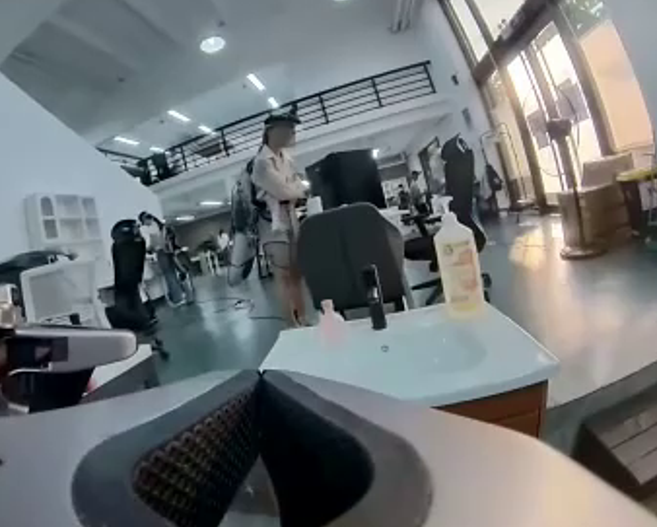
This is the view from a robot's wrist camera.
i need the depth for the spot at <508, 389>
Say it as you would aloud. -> forty-nine centimetres
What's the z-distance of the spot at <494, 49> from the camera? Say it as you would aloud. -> three hundred sixty-seven centimetres
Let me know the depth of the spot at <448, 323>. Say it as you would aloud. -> seventy-seven centimetres
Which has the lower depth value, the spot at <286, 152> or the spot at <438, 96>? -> the spot at <286, 152>
